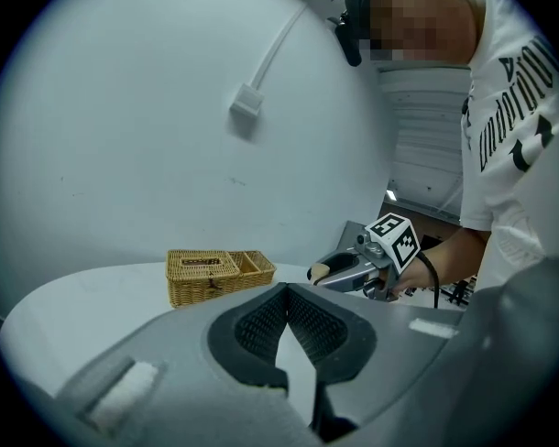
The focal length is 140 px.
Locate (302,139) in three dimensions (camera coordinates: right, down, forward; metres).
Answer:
(0.106, -0.384, 0.566)

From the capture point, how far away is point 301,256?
876 mm

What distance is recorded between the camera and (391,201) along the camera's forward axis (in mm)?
4335

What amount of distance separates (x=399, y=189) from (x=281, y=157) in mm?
5270

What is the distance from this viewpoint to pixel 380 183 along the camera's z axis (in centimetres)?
140.6

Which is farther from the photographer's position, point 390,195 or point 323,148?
point 390,195

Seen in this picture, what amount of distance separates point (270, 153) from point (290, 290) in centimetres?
52.4

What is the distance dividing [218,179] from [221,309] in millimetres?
451

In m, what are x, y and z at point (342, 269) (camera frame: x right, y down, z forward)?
(0.102, 0.077, 0.210)

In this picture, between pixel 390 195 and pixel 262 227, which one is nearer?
pixel 262 227

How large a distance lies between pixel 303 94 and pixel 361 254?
2.234ft

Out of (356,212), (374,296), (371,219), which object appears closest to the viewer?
(374,296)

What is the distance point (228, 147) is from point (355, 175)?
939mm

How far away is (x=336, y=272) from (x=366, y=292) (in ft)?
0.274

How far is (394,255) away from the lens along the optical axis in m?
0.171

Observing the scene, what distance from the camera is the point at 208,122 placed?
1.133 ft

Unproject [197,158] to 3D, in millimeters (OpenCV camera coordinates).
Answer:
(-257, -202, 371)

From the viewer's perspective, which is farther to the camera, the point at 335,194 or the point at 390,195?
the point at 390,195

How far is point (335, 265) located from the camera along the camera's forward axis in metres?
0.254

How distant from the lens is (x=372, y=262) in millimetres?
192

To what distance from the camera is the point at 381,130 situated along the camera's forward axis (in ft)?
3.416

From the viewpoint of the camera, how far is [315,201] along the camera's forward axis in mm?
771

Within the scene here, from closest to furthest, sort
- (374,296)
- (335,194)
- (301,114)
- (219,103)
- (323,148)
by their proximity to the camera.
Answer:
(374,296) < (219,103) < (301,114) < (323,148) < (335,194)
